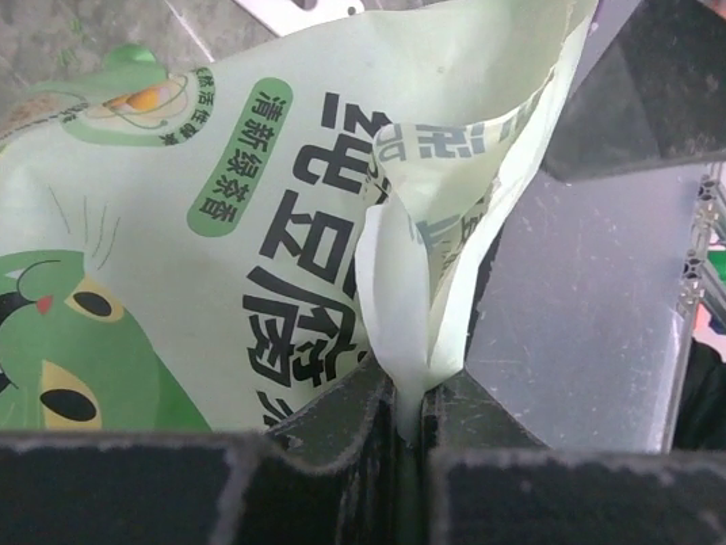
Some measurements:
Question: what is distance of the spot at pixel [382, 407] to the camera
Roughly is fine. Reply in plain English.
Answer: Somewhere near 91mm.

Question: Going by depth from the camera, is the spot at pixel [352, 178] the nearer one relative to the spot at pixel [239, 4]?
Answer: Yes

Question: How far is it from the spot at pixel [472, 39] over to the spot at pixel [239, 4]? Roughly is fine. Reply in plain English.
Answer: I get 214mm.

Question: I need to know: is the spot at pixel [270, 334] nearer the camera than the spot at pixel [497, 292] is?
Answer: Yes

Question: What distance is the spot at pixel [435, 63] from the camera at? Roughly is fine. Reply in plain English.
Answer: Roughly 145mm from the viewpoint.

